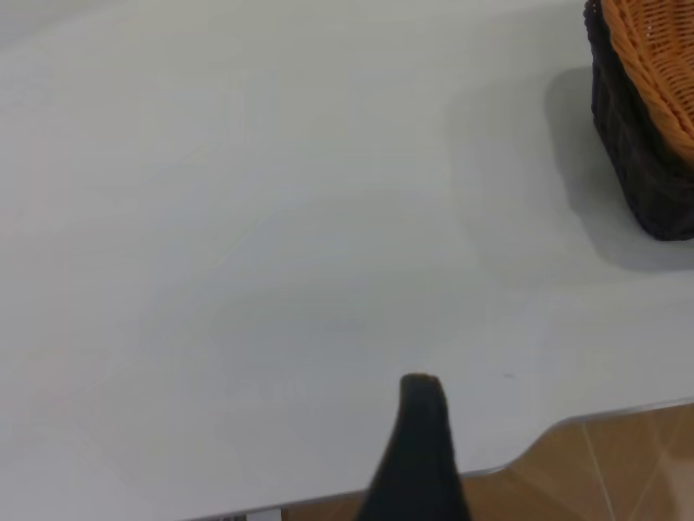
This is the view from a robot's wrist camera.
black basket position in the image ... 640,141
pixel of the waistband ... not in frame
